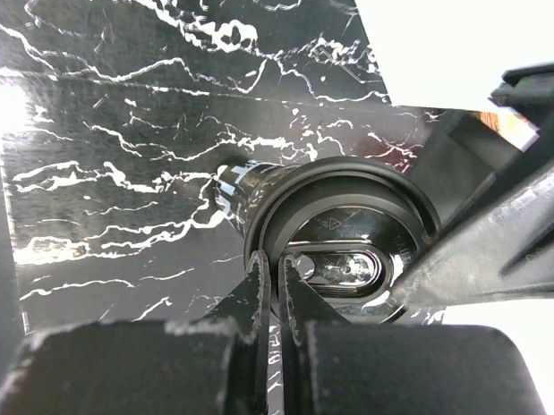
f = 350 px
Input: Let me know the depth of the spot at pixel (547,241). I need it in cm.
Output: It's about 10.6 centimetres away.
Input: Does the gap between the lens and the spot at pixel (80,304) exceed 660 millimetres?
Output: no
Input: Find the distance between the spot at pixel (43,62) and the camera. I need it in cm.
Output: It's 24.9 centimetres away.
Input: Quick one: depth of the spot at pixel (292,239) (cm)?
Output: Approximately 14.1 centimetres.
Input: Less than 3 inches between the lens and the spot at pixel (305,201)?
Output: no
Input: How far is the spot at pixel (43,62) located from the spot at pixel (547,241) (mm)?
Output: My estimate is 309 millimetres.
